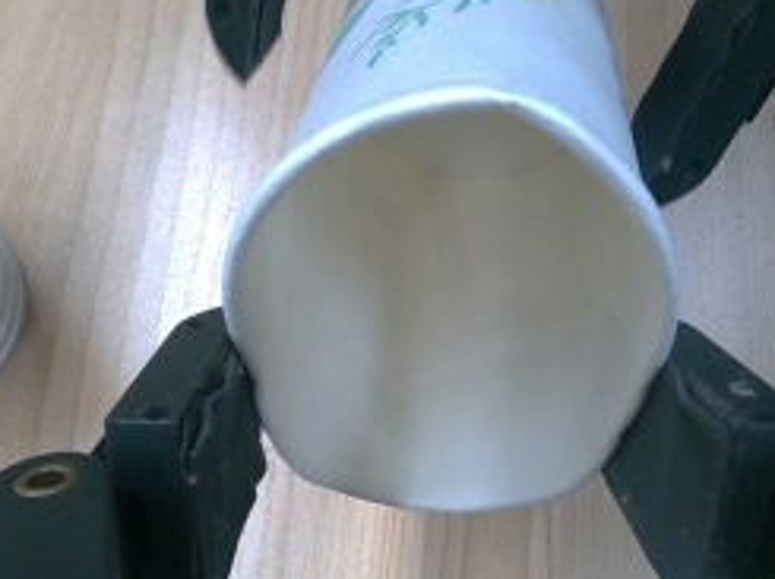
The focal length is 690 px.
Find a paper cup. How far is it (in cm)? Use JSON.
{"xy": [447, 276], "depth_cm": 11.4}
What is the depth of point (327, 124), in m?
0.076
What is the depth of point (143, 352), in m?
0.202
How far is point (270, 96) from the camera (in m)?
0.227
